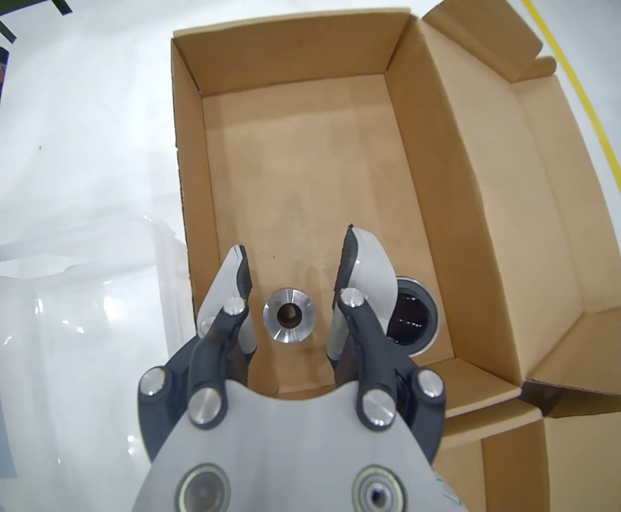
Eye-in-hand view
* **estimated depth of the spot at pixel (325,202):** 0.227 m
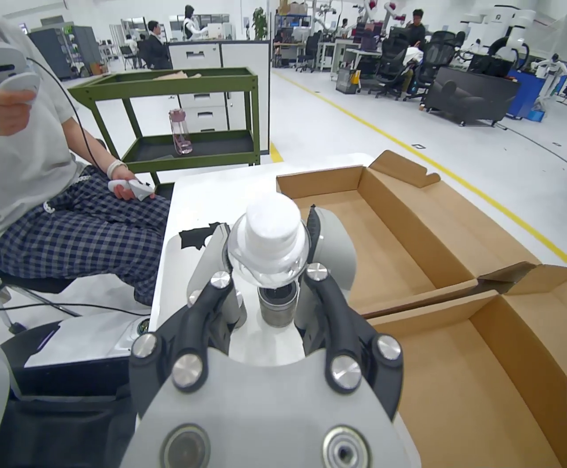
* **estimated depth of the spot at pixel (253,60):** 1.556 m
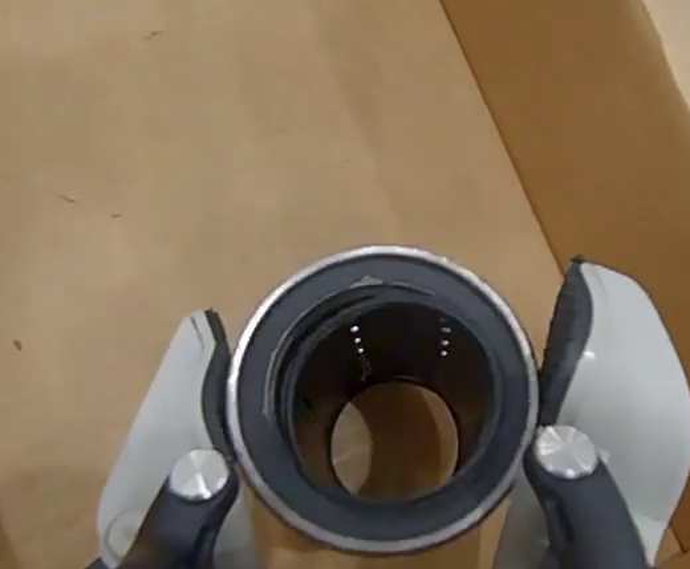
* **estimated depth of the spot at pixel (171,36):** 0.195 m
